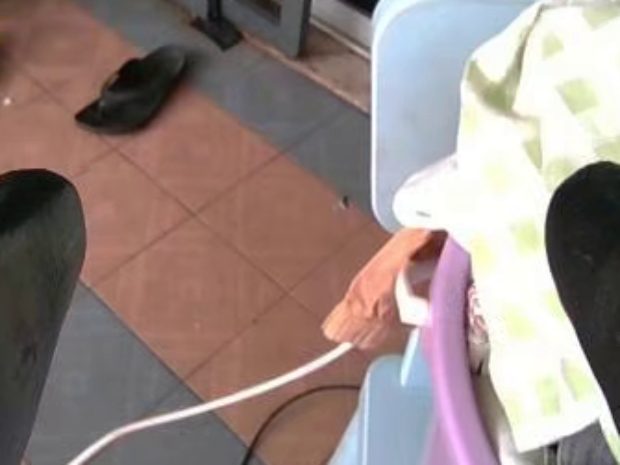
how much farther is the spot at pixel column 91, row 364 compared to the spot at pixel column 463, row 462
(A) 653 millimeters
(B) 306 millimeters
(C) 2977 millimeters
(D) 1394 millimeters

A

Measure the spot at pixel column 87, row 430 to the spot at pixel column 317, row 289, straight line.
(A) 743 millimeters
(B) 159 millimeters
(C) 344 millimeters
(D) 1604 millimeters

C

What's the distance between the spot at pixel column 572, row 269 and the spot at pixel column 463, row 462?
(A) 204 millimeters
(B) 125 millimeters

A

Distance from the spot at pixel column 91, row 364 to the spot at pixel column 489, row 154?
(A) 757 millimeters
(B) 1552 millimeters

A

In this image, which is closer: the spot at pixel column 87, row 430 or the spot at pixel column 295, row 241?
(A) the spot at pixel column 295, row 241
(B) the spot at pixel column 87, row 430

B

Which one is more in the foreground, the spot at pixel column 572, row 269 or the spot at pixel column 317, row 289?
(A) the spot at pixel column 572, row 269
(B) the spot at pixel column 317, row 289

A

